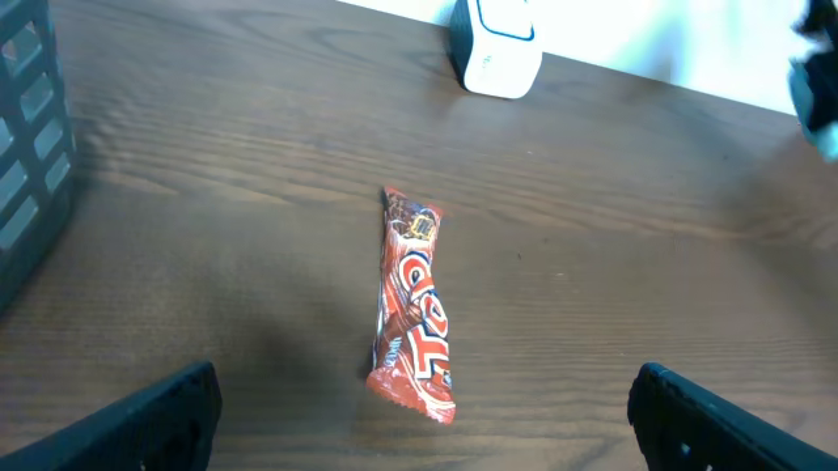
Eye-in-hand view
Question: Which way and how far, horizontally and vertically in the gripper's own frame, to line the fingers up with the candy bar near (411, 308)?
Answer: 0.6 centimeters to the left / 8.2 centimeters down

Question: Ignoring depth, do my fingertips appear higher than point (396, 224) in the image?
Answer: no

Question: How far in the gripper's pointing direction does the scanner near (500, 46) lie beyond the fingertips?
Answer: 42.9 centimeters

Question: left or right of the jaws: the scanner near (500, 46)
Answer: right

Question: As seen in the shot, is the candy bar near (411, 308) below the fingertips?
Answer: no

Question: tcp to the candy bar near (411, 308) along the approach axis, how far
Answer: 14.4 centimeters

